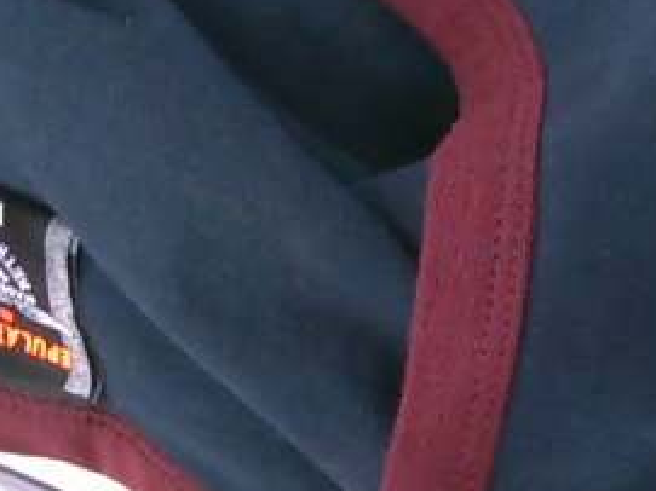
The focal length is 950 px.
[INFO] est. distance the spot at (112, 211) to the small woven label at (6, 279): 3.8cm
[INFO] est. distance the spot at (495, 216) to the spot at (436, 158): 1.5cm
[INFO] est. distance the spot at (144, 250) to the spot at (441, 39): 6.4cm
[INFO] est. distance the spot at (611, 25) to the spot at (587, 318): 4.8cm
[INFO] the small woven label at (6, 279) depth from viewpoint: 20.0cm
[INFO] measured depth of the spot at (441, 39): 17.4cm
